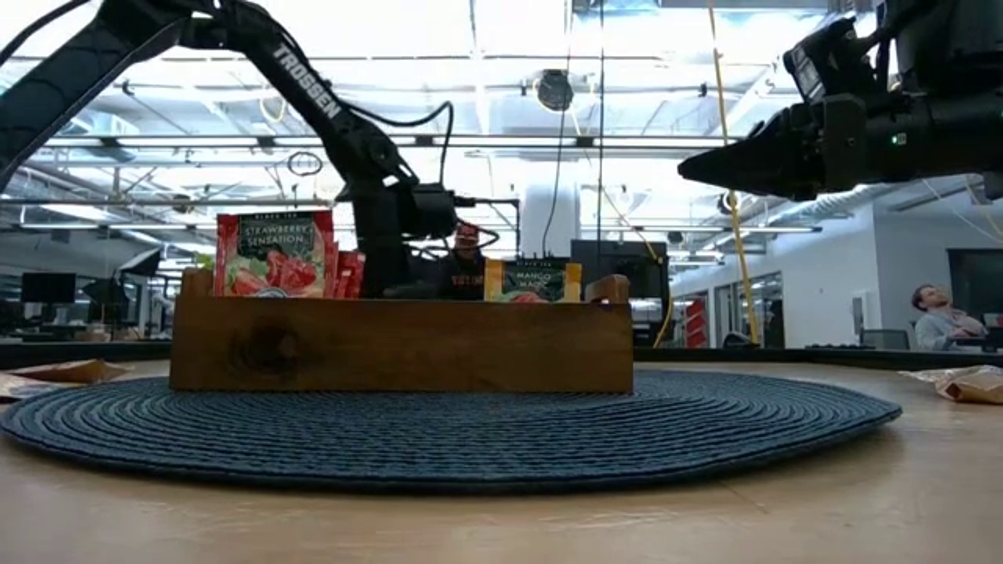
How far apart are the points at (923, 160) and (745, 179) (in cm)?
10.9
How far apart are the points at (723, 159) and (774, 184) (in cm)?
3.9
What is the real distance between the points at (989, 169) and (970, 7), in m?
0.105
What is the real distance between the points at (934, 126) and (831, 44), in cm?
8.3
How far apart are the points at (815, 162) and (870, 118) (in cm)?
8.9
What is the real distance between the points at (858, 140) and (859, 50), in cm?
8.4
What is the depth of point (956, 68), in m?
0.336
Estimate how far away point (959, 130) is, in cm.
32.3
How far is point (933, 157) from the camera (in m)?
0.333
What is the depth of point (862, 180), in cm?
35.8
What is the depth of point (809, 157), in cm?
33.1
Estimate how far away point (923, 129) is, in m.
0.328
